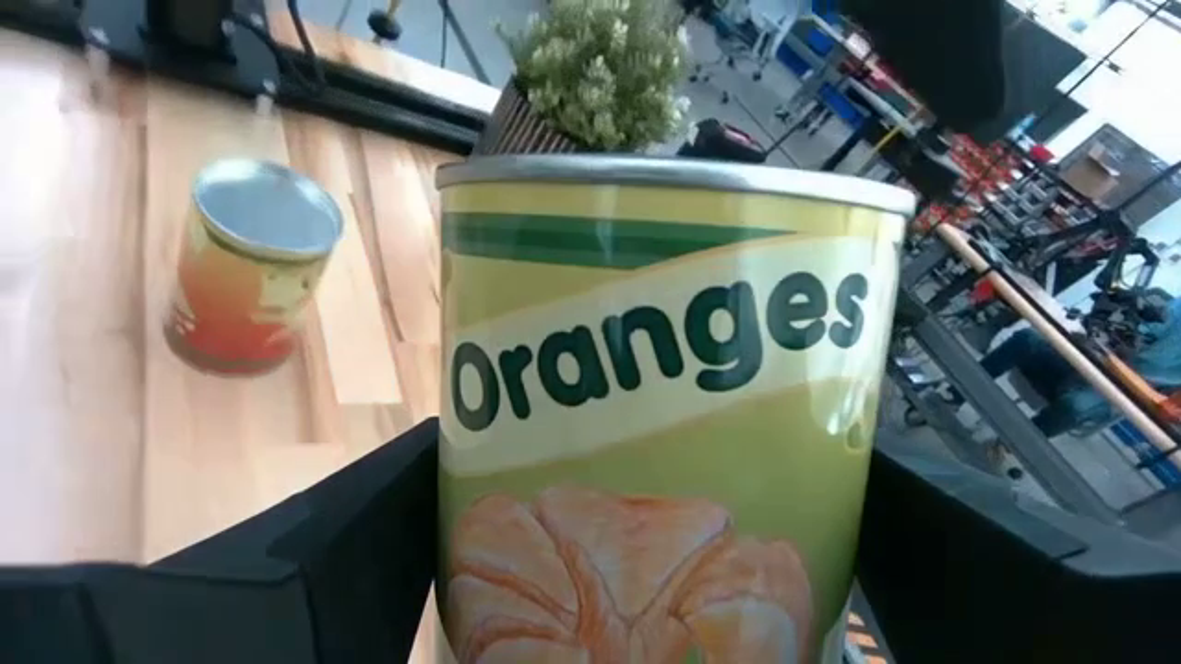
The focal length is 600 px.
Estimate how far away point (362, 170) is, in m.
0.52
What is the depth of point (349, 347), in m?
0.39
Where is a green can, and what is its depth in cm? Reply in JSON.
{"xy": [670, 284], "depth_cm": 6.6}
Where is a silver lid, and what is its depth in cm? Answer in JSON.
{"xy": [604, 168], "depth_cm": 6.5}
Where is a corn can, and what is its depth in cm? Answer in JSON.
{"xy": [264, 224], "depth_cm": 28.3}
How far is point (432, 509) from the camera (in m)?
0.09
